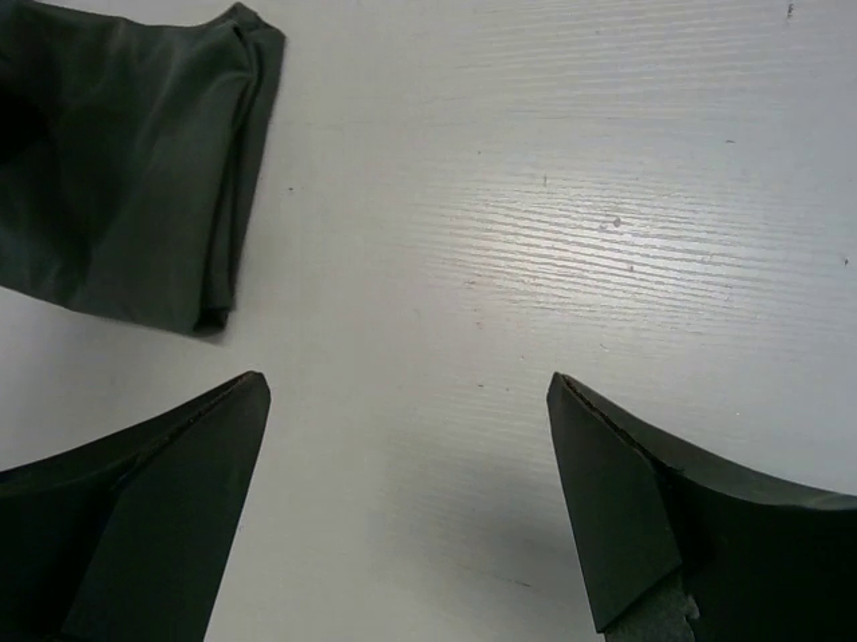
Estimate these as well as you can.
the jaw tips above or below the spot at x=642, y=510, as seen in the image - above
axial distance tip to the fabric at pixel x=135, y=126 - 24.2cm
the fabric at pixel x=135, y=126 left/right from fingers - left 19.2cm
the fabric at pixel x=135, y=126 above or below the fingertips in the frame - above
